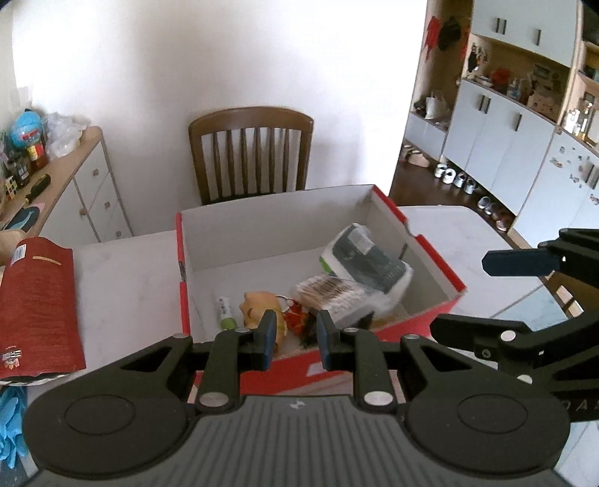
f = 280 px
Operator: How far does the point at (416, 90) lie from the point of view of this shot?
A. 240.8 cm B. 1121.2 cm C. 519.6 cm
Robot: A. 240.8 cm
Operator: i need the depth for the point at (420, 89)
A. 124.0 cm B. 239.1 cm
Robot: B. 239.1 cm
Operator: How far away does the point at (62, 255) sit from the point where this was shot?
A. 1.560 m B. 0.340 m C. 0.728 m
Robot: B. 0.340 m
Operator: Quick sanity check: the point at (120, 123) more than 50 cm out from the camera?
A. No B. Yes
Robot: B. Yes
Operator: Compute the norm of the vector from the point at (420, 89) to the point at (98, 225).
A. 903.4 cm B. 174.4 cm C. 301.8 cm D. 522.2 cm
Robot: C. 301.8 cm
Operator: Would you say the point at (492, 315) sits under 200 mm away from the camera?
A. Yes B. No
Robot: B. No
